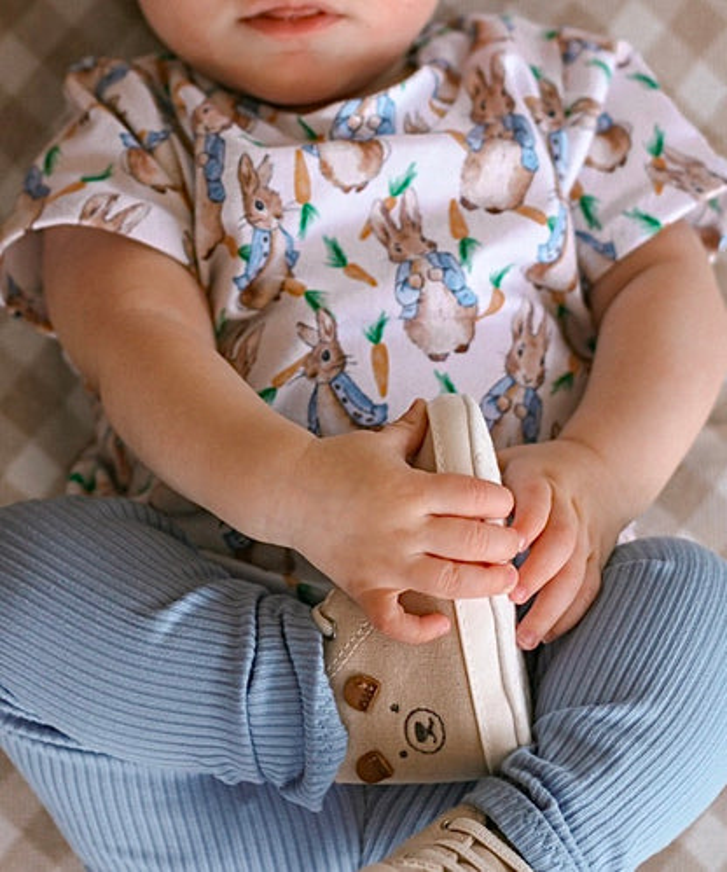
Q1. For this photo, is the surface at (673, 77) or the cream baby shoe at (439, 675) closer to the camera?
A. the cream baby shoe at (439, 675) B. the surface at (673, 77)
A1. A.

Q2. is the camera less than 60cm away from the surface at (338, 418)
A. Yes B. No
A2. B.

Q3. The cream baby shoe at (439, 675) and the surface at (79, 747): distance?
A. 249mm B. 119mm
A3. B.

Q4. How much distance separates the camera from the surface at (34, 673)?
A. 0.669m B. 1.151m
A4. A.

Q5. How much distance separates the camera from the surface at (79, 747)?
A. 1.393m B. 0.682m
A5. B.

